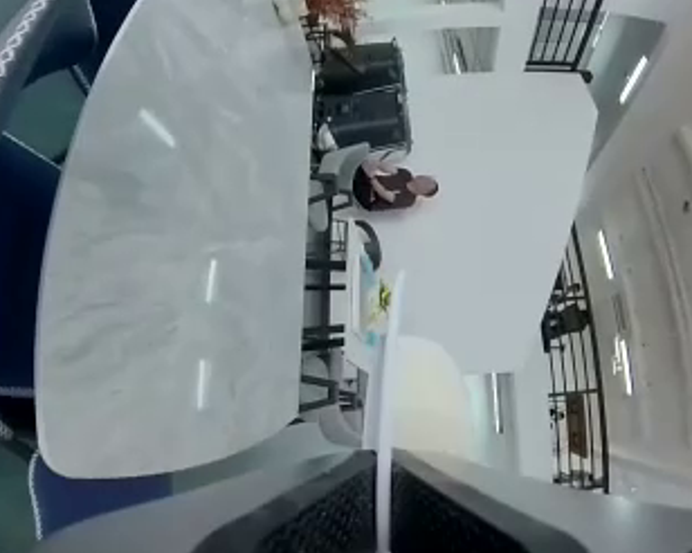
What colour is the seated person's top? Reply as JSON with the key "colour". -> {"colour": "black"}
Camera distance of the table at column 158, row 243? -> 1.3 ft
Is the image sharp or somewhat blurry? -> Somewhat blurry
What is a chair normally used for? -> A chair is normally used for sitting on.
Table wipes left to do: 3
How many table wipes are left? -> There are 3 table wipes left to do.
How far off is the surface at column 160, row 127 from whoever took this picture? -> 1.3 ft
